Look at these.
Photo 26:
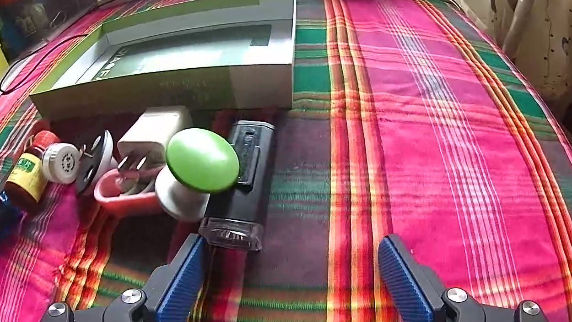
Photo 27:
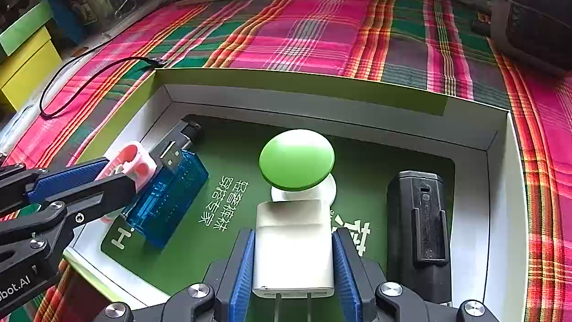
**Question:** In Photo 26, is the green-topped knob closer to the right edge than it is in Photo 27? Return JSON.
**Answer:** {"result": "no"}

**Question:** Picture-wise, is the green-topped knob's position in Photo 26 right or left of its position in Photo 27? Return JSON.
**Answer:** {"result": "left"}

